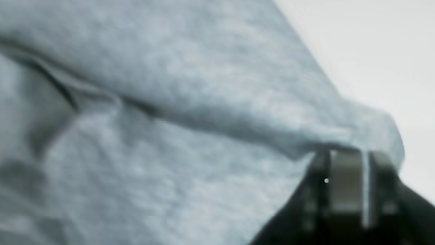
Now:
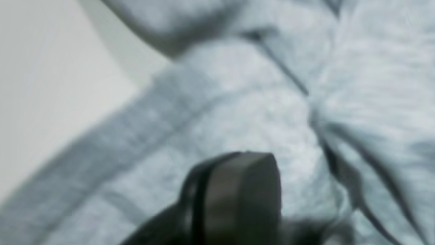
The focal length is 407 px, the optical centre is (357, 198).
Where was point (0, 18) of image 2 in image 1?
out of view
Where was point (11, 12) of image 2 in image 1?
out of view
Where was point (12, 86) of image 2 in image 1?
out of view
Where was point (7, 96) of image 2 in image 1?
out of view
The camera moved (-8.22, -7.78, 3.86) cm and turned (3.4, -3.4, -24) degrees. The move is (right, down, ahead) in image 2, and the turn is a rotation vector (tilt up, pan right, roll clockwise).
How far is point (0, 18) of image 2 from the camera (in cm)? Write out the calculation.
Match in image 1: out of view, so can't triangulate
Depth ~ 16.4 cm
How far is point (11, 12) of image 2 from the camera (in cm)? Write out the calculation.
Match in image 1: out of view, so can't triangulate
Depth ~ 16.5 cm
